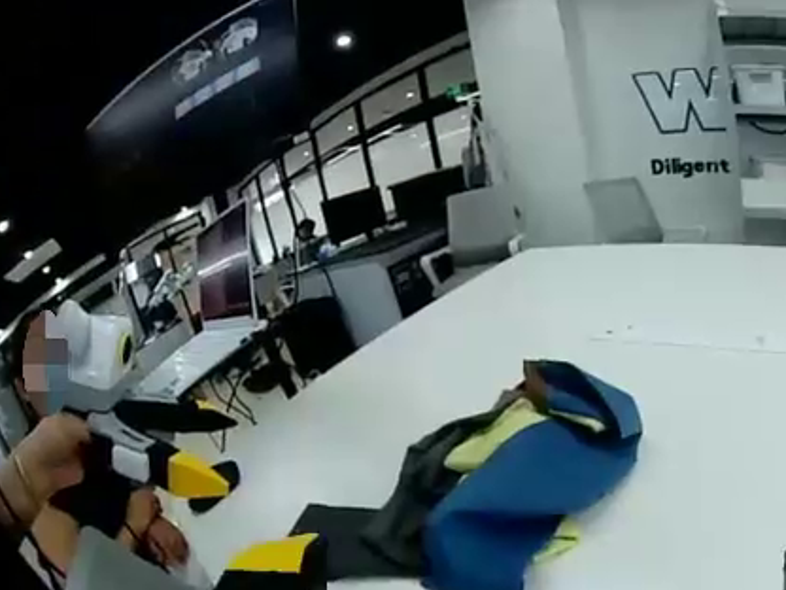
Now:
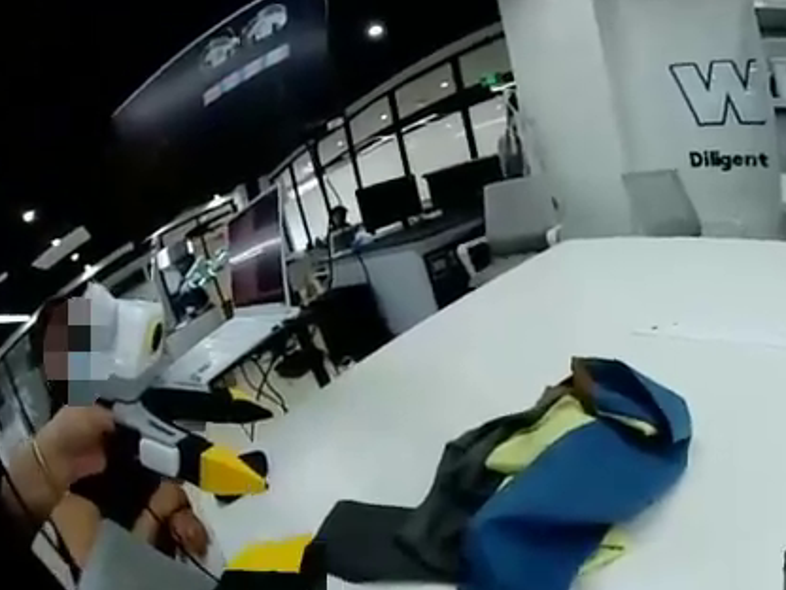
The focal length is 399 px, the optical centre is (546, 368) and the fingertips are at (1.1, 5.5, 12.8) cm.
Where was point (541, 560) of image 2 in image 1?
[496, 551]
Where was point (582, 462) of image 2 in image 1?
[535, 458]
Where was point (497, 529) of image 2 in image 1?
[454, 523]
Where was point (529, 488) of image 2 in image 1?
[484, 484]
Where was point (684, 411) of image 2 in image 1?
[633, 408]
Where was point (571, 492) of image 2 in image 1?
[524, 487]
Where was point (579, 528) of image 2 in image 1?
[532, 520]
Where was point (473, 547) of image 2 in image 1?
[432, 541]
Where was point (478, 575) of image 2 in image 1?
[438, 568]
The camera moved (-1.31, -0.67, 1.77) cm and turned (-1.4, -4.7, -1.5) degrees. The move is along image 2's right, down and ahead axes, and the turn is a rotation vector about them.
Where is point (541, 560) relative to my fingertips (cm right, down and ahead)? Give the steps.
Match in image 1: (496, 551)
Lens distortion: large, but it mostly cancels out here
Without the rotation = (496, 551) rotated by (1.4, 4.7, 1.5) degrees = (525, 537)
Disparity in y = 537 - 560 = -23 px
Pixels from centre = 537 - 368 = 169 px
Depth = (focal length * move down - pixels from centre * move ahead) / disparity = (399 * (-0.67) - 169 * 1.77) / (-23) = (-267.33 - 299.13) / (-23) = -566.46 / (-23) = 24.6 cm
Right of the camera ~ -0.3 cm
Down from the camera ~ 12.9 cm
From the fingertips = (right, down, depth) - fingertips = (-0.3, 12.9, 24.6) - (1.1, 5.5, 12.8) = (-1.4, 7.4, 11.8) cm
Between the fingers? no
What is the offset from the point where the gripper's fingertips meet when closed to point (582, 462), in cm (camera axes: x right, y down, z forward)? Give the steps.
Match in image 1: (535, 458)
Lens distortion: too large to triangulate
Depth ~ 29.5 cm
Right of the camera ~ 2.8 cm
Down from the camera ~ 7.1 cm
From the fingertips = (right, down, depth) - fingertips = (2.8, 7.1, 29.5) - (1.1, 5.5, 12.8) = (1.7, 1.6, 16.7) cm
Between the fingers? no
